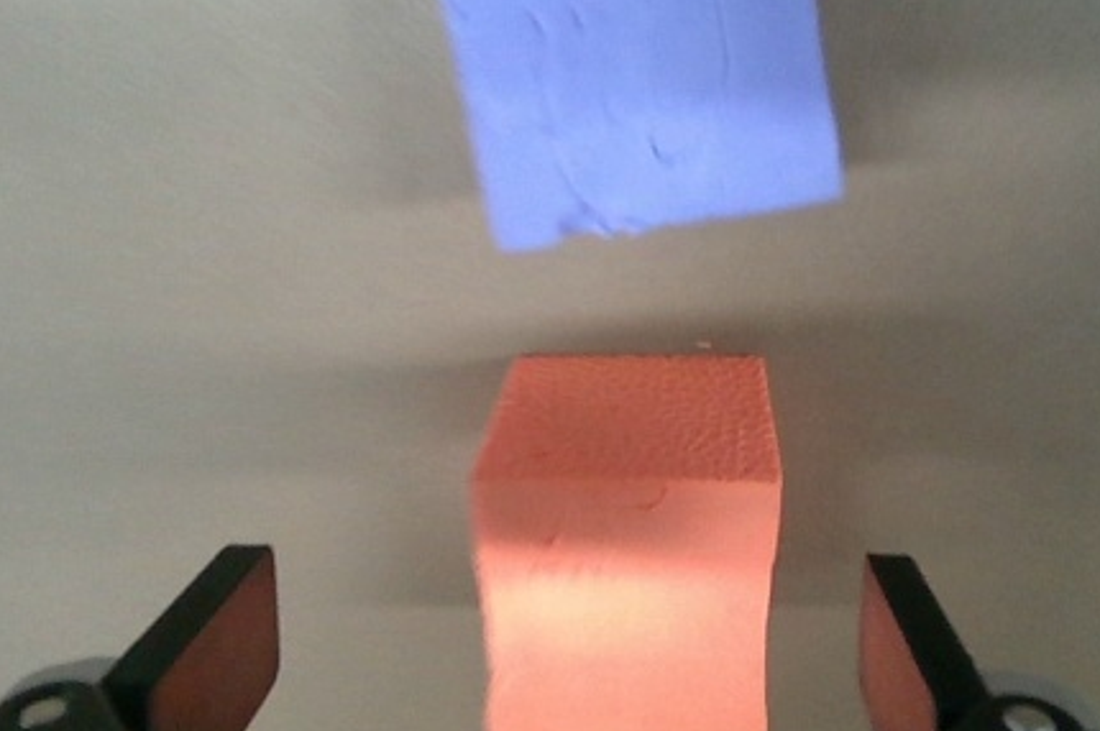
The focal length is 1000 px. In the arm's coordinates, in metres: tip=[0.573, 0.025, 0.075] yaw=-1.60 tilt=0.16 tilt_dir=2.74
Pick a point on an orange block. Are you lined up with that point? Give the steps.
Orange block: pixel (628, 481)
Where the gripper would land: (584, 538)
Error right in the image ≈ 0.009 m
Error up in the image ≈ 0.012 m
Image right, in the arm's axes = (cos(yaw), sin(yaw)) = (cos(-1.60), sin(-1.60)) = (-0.029, -1.000)
Image up, in the arm's axes = (-sin(yaw), cos(yaw)) = (1.000, -0.029)
Move = error right · image right + error up · image up = 0.009 · (-0.029, -1.000) + 0.012 · (1.000, -0.029) = (0.012, -0.009) m
New position = tip + move = (0.573, 0.025) + (0.012, -0.009) = (0.585, 0.016) m
Length of the move = √(0.012² + (-0.009)²) = 0.015 m
Lined up (within 0.02 m)? 0.015 < 0.02, so yes
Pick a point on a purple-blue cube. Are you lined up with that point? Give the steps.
Purple-blue cube: pixel (633, 8)
Where the gripper would land: (584, 538)
Error right in the image ≈ 0.011 m
Error up in the image ≈ 0.097 m
Image right, in the arm's axes = (cos(yaw), sin(yaw)) = (cos(-1.60), sin(-1.60)) = (-0.029, -1.000)
Image up, in the arm's axes = (-sin(yaw), cos(yaw)) = (1.000, -0.029)
Move = error right · image right + error up · image up = 0.011 · (-0.029, -1.000) + 0.097 · (1.000, -0.029) = (0.097, -0.014) m
New position = tip + move = (0.573, 0.025) + (0.097, -0.014) = (0.670, 0.011) m
Length of the move = √(0.097² + (-0.014)²) = 0.098 m
Lined up (within 0.02 m)? 0.098 ≥ 0.02, so no
